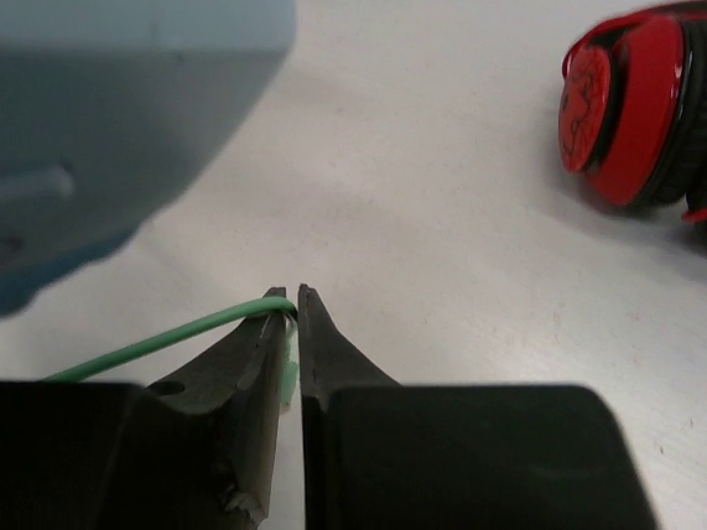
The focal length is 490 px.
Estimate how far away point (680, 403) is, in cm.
18.6
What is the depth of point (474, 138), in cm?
28.5
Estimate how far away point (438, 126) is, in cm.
29.5
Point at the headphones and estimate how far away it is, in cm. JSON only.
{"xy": [634, 97], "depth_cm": 19.8}
